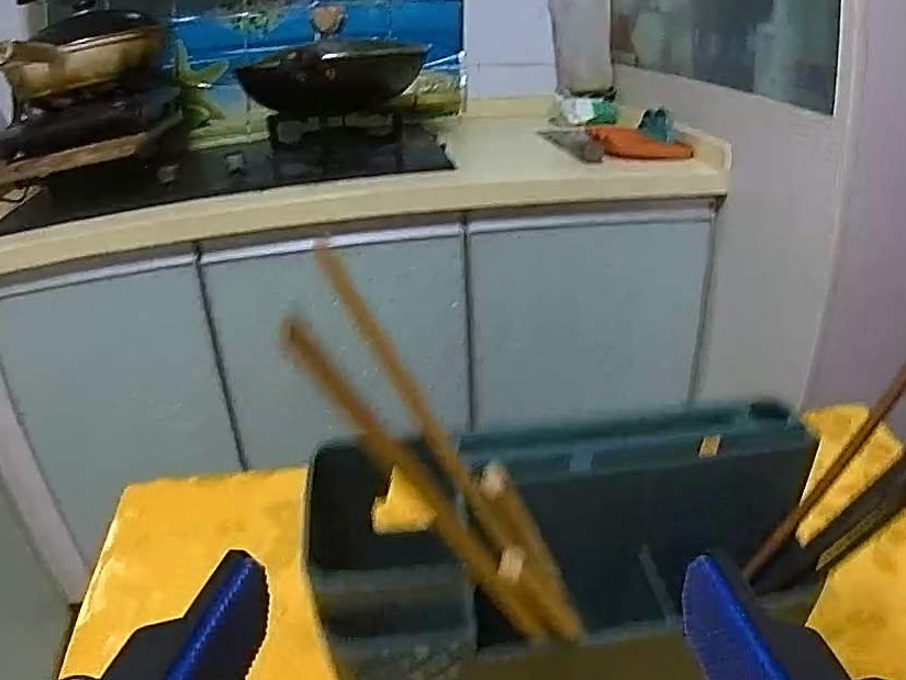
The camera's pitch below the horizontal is 27°.
